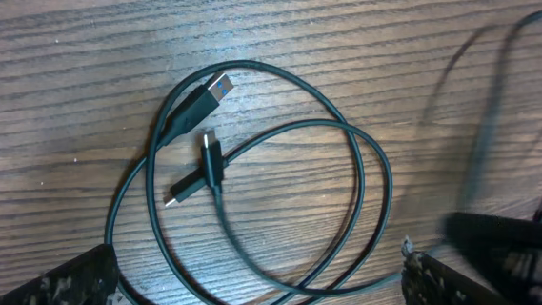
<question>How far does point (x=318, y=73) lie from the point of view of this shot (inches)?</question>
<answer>7.6 inches</answer>
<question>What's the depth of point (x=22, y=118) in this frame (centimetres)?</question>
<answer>14.8 centimetres</answer>
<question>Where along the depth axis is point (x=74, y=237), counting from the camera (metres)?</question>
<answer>0.162 metres</answer>
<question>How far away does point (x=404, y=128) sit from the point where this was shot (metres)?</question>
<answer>0.217 metres</answer>
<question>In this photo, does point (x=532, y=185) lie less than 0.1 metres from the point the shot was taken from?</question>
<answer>no</answer>
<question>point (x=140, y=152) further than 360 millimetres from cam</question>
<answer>no</answer>
